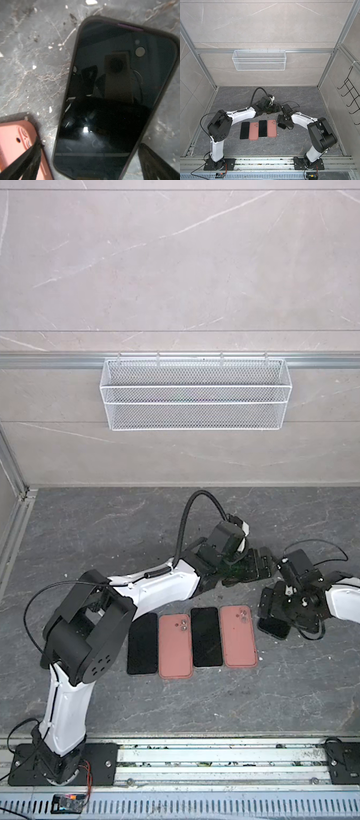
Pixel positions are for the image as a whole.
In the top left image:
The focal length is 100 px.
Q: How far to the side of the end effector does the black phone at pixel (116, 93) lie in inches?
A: Right: 1.0 inches
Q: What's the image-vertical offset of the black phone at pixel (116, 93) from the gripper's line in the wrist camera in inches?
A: Up: 1.8 inches
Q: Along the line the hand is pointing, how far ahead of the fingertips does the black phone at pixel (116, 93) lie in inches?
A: Roughly 0.7 inches
